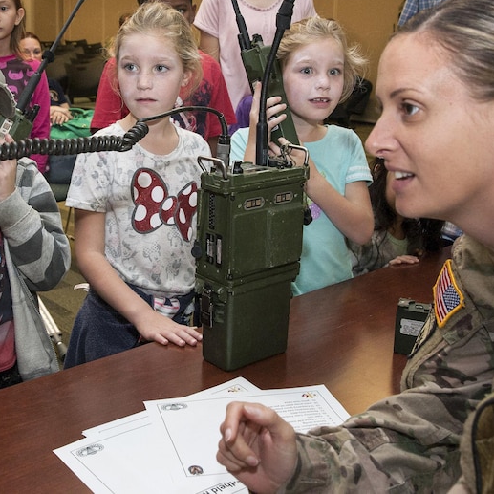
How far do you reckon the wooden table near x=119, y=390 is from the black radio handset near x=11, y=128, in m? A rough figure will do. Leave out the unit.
0.4
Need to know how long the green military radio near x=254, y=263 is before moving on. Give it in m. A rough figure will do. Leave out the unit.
0.3
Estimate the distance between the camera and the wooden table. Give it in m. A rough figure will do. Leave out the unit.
1.5
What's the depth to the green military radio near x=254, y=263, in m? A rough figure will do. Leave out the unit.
1.6
